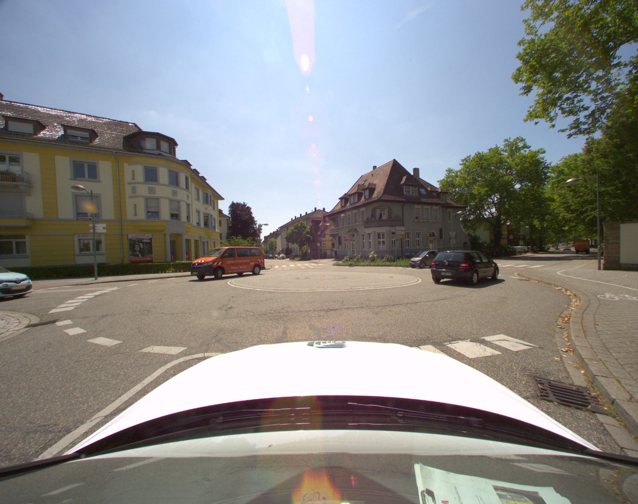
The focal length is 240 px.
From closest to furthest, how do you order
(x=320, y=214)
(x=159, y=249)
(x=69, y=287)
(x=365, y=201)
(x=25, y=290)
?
1. (x=25, y=290)
2. (x=69, y=287)
3. (x=159, y=249)
4. (x=365, y=201)
5. (x=320, y=214)

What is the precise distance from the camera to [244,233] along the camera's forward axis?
53409 millimetres

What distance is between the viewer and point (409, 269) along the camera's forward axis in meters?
19.0

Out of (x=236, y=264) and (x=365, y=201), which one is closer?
(x=236, y=264)

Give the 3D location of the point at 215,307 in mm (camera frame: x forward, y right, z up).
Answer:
(6567, -2988, -1548)

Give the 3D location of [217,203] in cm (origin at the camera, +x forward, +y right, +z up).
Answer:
(4245, -1883, 835)

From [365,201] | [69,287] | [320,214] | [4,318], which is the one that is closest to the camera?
[4,318]

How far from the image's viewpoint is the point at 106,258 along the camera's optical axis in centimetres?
2196

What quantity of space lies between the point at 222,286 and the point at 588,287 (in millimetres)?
13817

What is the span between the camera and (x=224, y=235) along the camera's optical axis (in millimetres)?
54217

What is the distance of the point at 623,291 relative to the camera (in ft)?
24.1

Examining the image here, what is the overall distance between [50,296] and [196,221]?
2323 cm

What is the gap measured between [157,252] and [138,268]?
6.01m

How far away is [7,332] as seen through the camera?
17.0ft

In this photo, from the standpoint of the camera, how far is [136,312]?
6.51 m

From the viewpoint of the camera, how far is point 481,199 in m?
37.2

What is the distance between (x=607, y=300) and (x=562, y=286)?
2835mm

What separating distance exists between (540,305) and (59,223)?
31.9 meters

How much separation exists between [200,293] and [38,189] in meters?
23.0

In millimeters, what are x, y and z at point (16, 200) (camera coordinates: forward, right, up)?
(19456, -25008, 4000)

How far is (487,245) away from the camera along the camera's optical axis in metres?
45.7

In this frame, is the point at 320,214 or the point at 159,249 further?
the point at 320,214

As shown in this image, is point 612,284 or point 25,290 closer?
point 612,284
